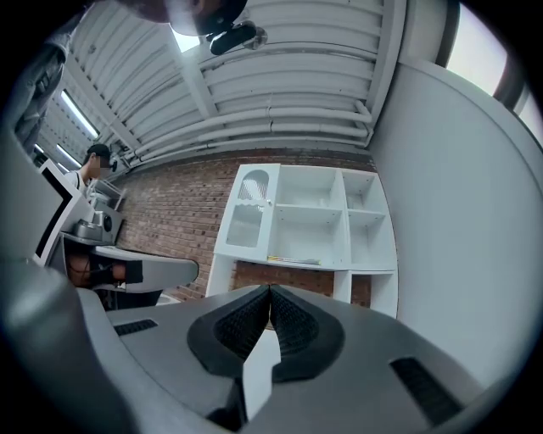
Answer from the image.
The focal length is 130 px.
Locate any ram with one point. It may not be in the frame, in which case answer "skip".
skip
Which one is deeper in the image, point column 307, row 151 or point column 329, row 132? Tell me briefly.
Probably point column 307, row 151.
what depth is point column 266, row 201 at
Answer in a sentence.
The camera is 73.0 centimetres from point column 266, row 201.
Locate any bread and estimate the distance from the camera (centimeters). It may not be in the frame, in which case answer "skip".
skip
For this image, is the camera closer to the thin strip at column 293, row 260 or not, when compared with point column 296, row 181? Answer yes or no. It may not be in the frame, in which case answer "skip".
Yes.
